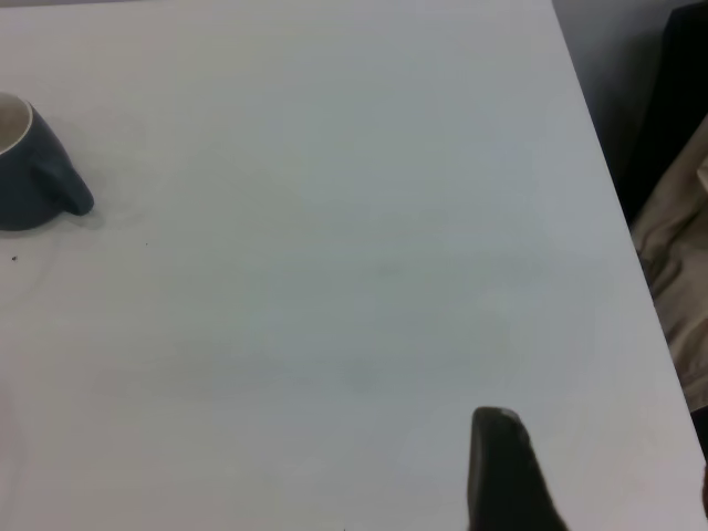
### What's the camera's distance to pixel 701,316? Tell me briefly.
Pixel 701,316 has a depth from the camera of 0.861 m.

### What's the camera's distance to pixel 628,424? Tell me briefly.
Pixel 628,424 has a depth from the camera of 0.487 m.

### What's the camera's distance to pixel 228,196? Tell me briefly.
Pixel 228,196 has a depth from the camera of 0.606 m.

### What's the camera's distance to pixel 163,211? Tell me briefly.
Pixel 163,211 has a depth from the camera of 0.598 m.

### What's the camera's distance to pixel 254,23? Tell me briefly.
Pixel 254,23 has a depth from the camera of 0.733 m.

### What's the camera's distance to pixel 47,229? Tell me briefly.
Pixel 47,229 has a depth from the camera of 0.589 m.

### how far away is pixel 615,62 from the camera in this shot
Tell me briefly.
The z-distance from the camera to pixel 615,62 is 1.039 m.

